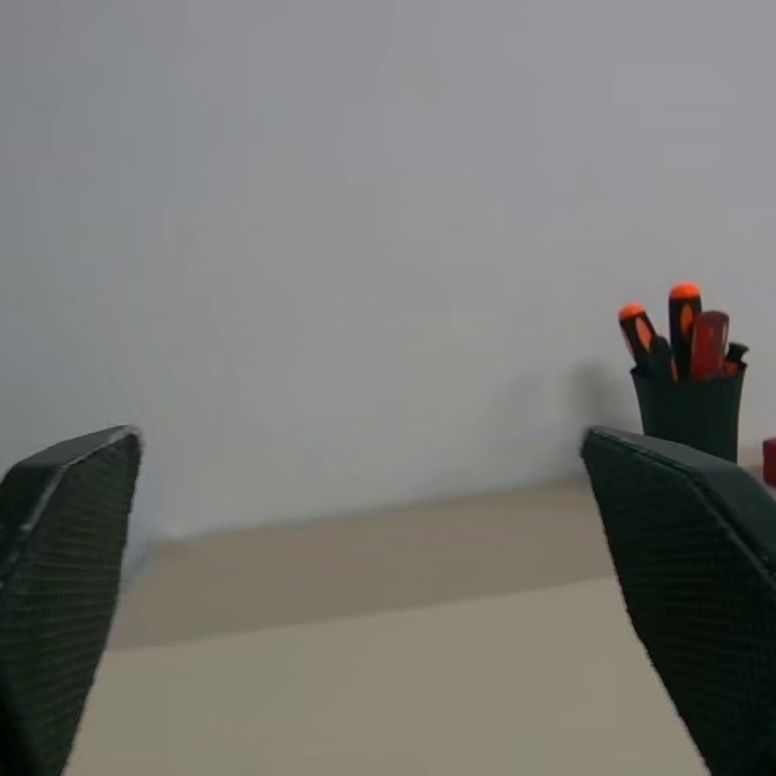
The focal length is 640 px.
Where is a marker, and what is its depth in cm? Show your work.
Position in the image: (684, 298)
Edge pixels: (685, 283), (685, 379)
Span in pixels = 379 − 283 = 96 px
Actual span ≈ 7.8 cm
Depth = focal length × actual span ÷ span in pixels = 640 × 7.8 ÷ 96 = 52.0 cm
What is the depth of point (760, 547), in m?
0.062
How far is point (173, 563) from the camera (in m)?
0.582
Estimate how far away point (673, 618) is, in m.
0.077
